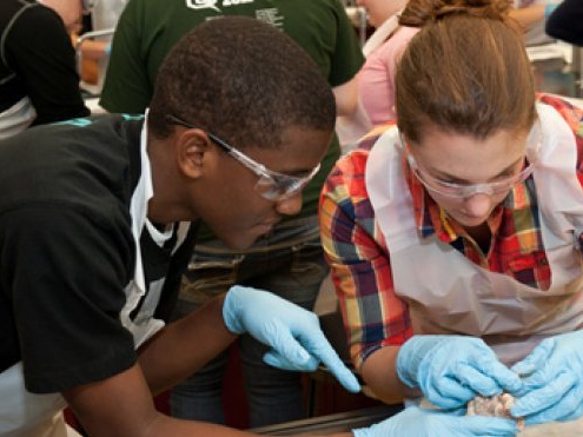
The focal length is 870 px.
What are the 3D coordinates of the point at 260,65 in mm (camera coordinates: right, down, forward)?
(-40, -199, 1126)

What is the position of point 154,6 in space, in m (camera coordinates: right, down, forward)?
(-0.30, -0.46, 1.90)

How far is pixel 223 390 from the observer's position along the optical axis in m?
2.44

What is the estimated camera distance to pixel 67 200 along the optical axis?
1.04m

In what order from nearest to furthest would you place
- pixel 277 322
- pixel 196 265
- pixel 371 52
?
pixel 277 322, pixel 196 265, pixel 371 52

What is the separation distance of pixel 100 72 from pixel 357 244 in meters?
1.95

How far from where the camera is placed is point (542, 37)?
11.5 feet

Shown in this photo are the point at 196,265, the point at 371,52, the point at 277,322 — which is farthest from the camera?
the point at 371,52

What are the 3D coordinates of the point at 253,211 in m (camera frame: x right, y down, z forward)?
(-0.05, -0.01, 1.21)

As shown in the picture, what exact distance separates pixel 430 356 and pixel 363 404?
0.97 meters

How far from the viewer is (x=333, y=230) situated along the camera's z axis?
153 cm

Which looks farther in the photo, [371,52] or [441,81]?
[371,52]

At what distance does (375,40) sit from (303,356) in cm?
141

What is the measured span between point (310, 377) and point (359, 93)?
81cm

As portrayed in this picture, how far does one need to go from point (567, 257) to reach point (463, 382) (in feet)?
1.15

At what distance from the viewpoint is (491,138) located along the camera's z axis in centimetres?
127

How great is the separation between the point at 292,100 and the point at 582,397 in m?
0.64

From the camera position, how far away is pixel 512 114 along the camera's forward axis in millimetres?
1270

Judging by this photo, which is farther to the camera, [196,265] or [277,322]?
[196,265]

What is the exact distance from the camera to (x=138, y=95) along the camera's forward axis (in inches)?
78.4

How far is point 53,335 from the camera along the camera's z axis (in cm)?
106

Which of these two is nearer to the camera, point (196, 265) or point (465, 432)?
point (465, 432)

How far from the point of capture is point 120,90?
6.55ft
